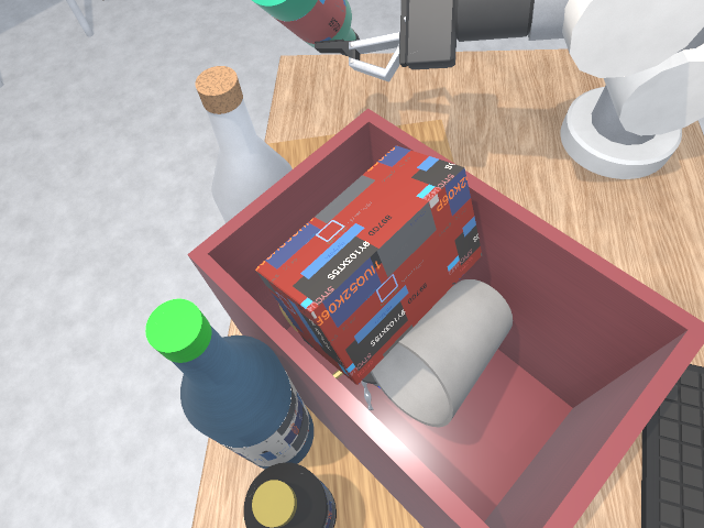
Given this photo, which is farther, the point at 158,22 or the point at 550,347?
the point at 158,22

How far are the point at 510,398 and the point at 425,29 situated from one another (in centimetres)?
37.6

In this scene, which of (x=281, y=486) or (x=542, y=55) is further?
(x=542, y=55)

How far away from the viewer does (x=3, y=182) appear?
5.034 feet

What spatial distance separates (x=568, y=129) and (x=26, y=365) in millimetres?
1323

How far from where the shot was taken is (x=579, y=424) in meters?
0.414

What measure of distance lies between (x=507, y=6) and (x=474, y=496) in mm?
447

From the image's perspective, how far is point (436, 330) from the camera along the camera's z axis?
38.8 centimetres

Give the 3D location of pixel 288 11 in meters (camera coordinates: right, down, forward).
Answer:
(-0.054, -0.213, 0.416)

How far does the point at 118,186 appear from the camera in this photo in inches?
59.02

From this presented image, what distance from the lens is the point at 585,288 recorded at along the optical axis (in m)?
0.369

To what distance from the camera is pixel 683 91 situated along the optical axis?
0.538m

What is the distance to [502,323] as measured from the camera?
1.388 ft

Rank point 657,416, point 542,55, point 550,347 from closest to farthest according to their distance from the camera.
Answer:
point 550,347 → point 657,416 → point 542,55

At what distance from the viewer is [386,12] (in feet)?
6.002

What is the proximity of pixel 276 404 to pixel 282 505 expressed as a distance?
0.231 feet

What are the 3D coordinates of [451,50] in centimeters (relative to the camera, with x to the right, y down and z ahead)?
(9.2, -19.9, 46.5)

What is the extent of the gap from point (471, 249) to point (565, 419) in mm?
227

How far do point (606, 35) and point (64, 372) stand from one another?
1.312m

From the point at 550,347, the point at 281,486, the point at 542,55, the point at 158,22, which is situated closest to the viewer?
the point at 281,486

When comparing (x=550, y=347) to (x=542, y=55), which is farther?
(x=542, y=55)

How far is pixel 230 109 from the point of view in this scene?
35.0 centimetres

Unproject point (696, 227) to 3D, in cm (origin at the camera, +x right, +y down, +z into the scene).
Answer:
(41.3, -4.4, 61.2)
